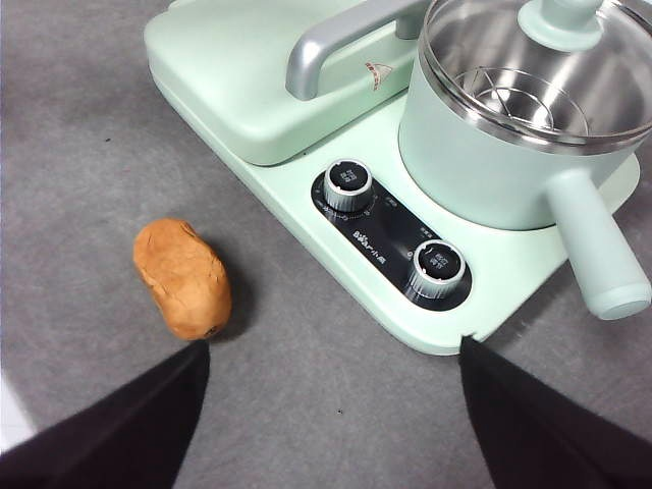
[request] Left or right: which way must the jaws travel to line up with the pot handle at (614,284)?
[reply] Right.
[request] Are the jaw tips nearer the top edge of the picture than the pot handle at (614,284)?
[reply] No.
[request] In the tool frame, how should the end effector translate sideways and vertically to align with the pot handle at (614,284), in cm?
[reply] Right 14.1 centimetres and down 3.2 centimetres.
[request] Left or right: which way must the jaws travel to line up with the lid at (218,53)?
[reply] Left.
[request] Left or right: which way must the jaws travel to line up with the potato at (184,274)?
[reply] Left.
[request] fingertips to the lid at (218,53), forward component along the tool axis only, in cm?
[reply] 27.6 centimetres.
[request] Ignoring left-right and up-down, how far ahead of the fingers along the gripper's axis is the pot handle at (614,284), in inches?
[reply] 4.2 inches.
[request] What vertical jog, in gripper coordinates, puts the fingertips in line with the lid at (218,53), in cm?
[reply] Up 8.0 centimetres.
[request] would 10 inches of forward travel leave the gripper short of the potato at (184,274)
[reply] No.
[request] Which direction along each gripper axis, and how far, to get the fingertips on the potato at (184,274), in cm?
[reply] Left 9.9 centimetres, down 5.7 centimetres and forward 17.2 centimetres.
